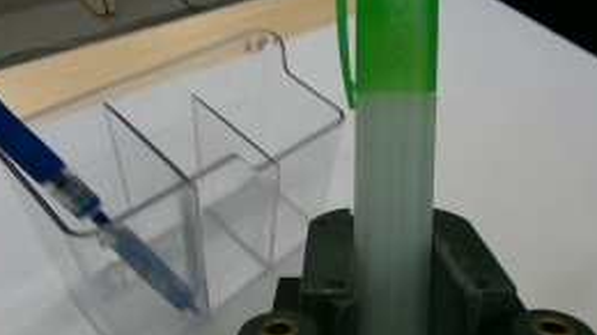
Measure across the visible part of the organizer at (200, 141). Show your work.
Real size ≈ 11.3 cm
Edge pixels: (140, 74), (246, 286)
Size in the image = √((246 - 140)² + (286 - 74)²) = 237 px
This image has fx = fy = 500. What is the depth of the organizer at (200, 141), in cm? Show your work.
Depth = focal length · real size / size in the image = 500 · 11.3 / 237 = 23.8 cm
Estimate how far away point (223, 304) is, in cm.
25.5
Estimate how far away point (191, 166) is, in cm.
23.9
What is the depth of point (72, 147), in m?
0.194
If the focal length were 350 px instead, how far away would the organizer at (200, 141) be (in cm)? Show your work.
Depth = focal length · real size / size in the image = 350 · 11.3 / 237 = 16.7 cm
